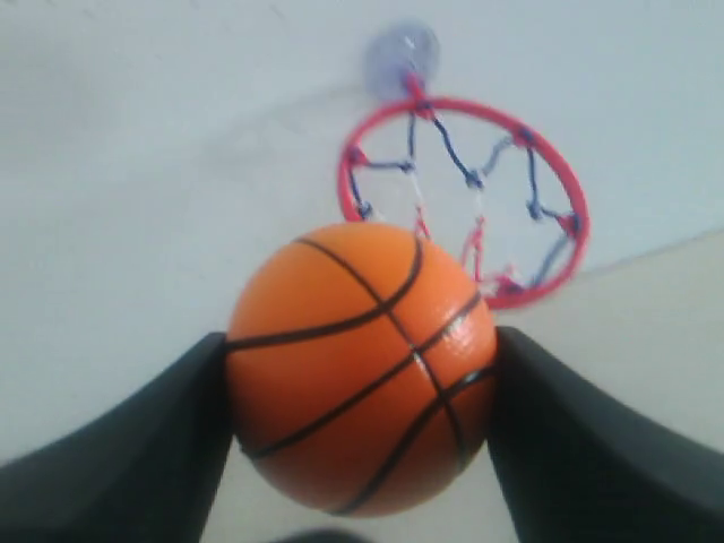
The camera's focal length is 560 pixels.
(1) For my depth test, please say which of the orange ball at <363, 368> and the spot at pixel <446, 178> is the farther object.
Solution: The spot at pixel <446, 178>
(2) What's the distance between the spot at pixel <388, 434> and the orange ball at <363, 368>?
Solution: 0.012 metres
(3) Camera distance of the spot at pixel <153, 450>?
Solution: 0.072 metres
